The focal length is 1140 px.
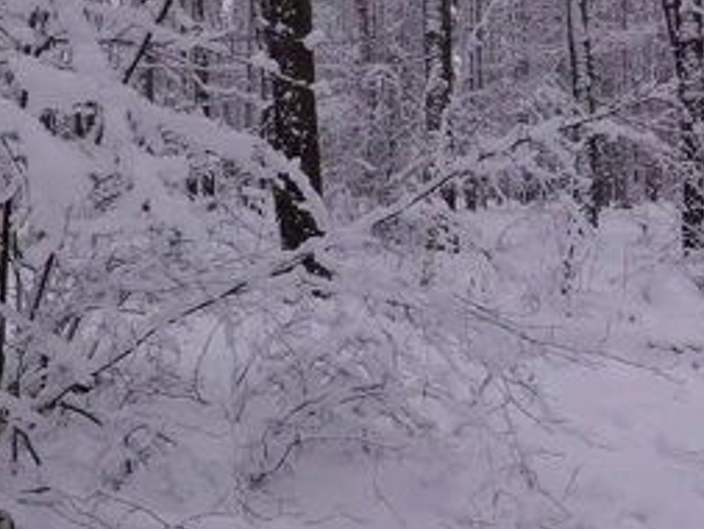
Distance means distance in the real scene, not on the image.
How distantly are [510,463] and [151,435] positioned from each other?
1.25 m

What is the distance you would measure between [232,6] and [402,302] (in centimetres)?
2104

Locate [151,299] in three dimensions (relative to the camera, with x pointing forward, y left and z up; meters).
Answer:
(2.93, 0.52, -0.09)

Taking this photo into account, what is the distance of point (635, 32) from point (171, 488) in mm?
11776

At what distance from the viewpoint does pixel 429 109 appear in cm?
1161

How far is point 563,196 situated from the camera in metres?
5.25

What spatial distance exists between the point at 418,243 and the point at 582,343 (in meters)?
2.77

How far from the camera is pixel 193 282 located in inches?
113

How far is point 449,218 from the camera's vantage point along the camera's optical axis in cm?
338

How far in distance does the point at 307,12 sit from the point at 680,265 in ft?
10.8

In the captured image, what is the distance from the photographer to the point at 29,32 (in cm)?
209

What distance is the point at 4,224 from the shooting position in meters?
2.54

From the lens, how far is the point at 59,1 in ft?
6.62

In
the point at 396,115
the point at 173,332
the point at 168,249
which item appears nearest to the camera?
the point at 168,249

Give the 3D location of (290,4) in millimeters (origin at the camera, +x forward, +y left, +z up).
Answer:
(7649, 417, 1774)

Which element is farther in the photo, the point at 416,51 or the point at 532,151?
the point at 416,51

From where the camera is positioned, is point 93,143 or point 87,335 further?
point 87,335

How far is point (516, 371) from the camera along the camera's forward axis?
122 inches

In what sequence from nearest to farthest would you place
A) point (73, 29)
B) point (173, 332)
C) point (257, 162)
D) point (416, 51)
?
point (73, 29), point (257, 162), point (173, 332), point (416, 51)

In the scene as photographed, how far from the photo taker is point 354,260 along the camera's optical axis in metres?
3.07

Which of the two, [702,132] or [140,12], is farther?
[702,132]

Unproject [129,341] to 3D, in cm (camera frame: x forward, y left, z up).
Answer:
(286, 57, -19)

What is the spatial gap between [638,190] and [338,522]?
83.3 ft
